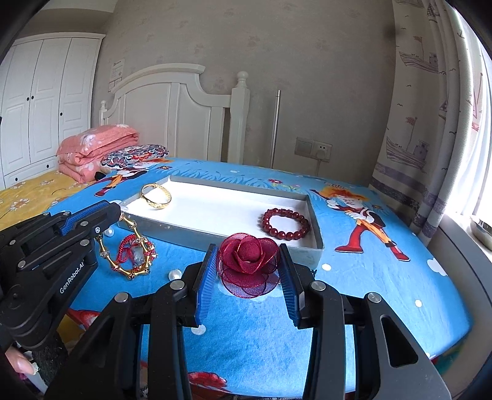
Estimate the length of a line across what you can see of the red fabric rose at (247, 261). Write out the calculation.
True size ≈ 3.9 cm
Edge pixels: (247, 234), (247, 298)
Size in the image = 298 - 234 = 64 px
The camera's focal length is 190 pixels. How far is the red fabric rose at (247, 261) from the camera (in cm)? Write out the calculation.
Depth = focal length × true size / size in the image = 190 × 3.9 / 64 = 11.6 cm
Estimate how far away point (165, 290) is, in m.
0.07
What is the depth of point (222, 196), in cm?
36.4
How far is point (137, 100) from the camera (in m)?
1.07
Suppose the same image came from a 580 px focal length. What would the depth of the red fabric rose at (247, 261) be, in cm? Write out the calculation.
Depth = focal length × true size / size in the image = 580 × 3.9 / 64 = 35.3 cm
